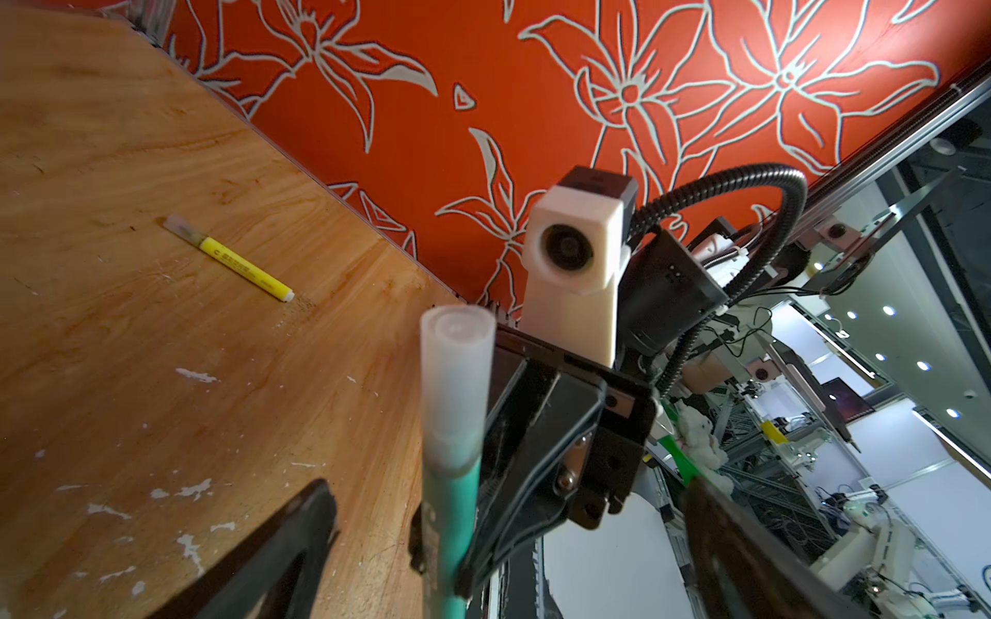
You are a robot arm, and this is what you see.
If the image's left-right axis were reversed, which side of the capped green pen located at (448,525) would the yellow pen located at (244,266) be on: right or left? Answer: right
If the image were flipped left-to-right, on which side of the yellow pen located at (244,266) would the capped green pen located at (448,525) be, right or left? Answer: left
